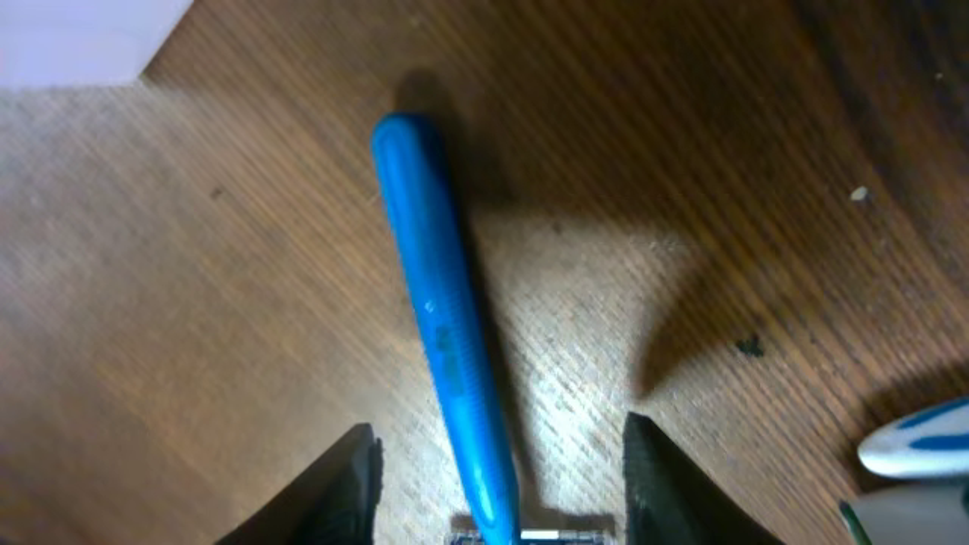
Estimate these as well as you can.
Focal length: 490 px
### How far is the toothbrush near <409, 150> from the tool's pointing line, up or down, in the wrist camera image? Answer in a sentence.
The gripper-frame vertical offset from the gripper line to the toothbrush near <409, 150> comes out to 0.055 metres up.

### If you want to line up with the toothbrush near <409, 150>, is it a left or a right move? Answer in a sentence.
Compared with the jaws, the toothbrush near <409, 150> is off to the left.

### How far does the hand need to go straight ahead to be even with the toothbrush near <409, 150>? Answer in a sentence.
For the fingertips to be even with the toothbrush near <409, 150>, the arm must advance 0.014 metres.

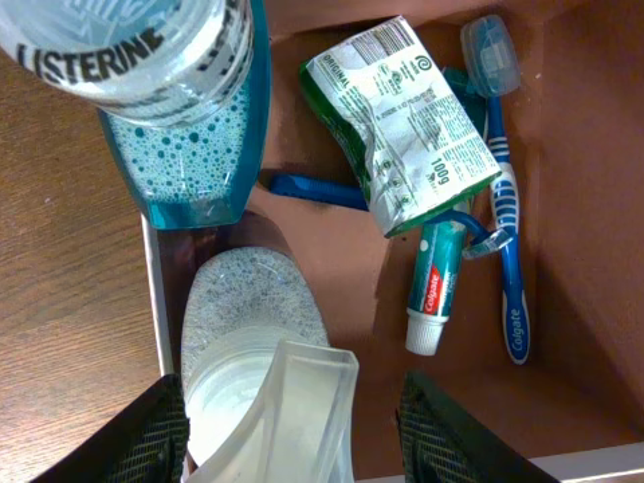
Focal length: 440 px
### How far is the box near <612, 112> from the tool's pointing line, up or down, in the wrist camera image? Answer in a sentence.
The gripper-frame vertical offset from the gripper line to the box comes out to 0.040 metres up.

### If you want to line up with the box, is it a left or a right move? Answer in a sentence.
Compared with the jaws, the box is off to the right.

### How far does the hand need to go straight ahead to be even with the toothbrush near <505, 188>? Answer in a sentence.
For the fingertips to be even with the toothbrush near <505, 188>, the arm must advance 0.142 metres.

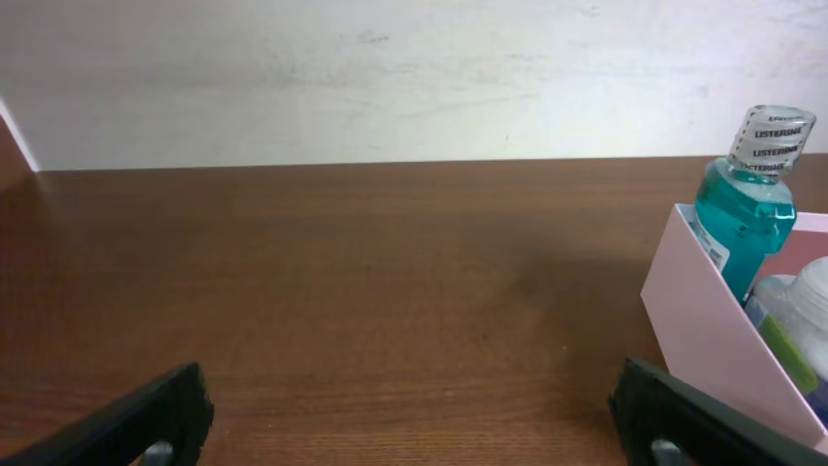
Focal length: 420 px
### If you want to line up with the small Listerine bottle, is it a left or a right move? Answer in a sentence.
Compared with the jaws, the small Listerine bottle is off to the right.

### How far does the hand need to go straight ahead to be even with the box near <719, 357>? Answer in a sentence.
For the fingertips to be even with the box, the arm must advance 0.119 metres.

